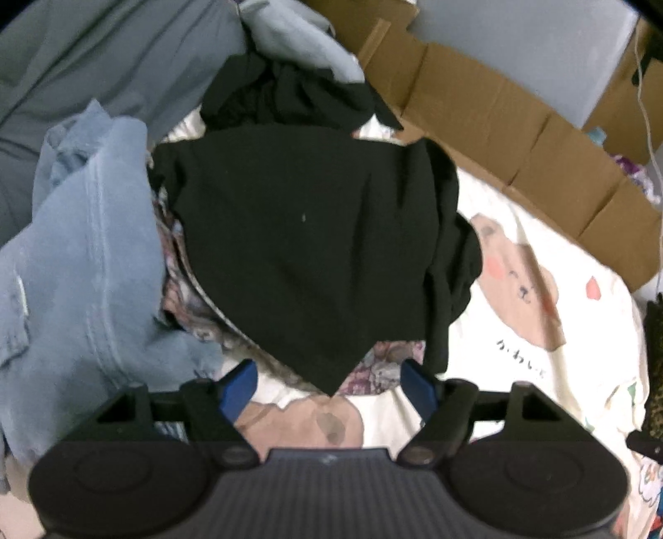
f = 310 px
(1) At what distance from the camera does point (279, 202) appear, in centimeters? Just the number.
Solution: 27.0
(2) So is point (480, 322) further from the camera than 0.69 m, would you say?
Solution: No
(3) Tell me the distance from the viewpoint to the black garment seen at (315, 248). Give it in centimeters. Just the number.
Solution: 26.2
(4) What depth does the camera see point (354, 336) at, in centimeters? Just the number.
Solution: 26.6
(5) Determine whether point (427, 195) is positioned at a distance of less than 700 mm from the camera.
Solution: Yes
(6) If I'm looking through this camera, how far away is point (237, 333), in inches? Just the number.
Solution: 10.2
